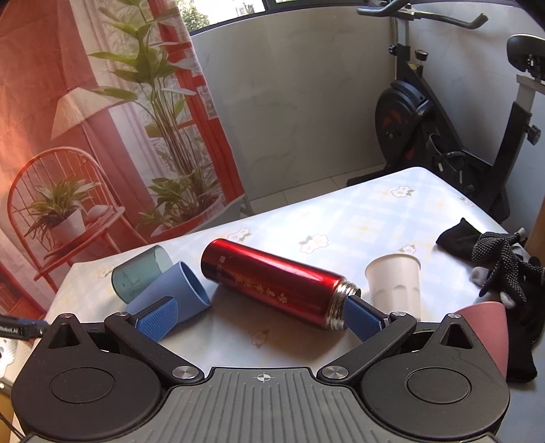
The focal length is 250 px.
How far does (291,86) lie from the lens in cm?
113.6

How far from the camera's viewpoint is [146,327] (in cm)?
9.4

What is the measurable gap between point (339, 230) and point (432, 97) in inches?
31.25

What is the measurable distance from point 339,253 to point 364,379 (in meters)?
0.311

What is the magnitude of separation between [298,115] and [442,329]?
53.60 inches

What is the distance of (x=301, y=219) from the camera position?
0.436 meters

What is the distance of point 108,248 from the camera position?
0.863 m

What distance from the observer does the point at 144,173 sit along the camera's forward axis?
2.836 ft

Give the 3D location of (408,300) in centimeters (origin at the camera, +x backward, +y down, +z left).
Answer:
(-20.8, 6.0, -14.1)

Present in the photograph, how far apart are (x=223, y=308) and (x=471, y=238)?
0.364m

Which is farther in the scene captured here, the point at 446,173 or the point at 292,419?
the point at 446,173

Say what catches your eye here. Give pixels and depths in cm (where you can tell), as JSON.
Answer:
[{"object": "flask", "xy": [278, 280], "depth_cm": 27.0}, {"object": "blue cup", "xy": [170, 294]}, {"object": "pink cup", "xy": [491, 334]}, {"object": "floral-clothed table", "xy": [358, 222], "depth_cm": 38.8}, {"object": "white cup", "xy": [395, 284], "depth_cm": 22.0}, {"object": "exercise bike", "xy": [442, 129], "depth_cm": 70.6}]

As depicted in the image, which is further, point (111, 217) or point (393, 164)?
point (393, 164)

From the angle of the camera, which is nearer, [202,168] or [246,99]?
[202,168]

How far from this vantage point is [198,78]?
833mm

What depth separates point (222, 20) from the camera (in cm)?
95.2

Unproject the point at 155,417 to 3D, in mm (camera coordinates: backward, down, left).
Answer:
(-40, 37, 22)

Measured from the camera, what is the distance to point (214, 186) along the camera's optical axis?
1.060 m
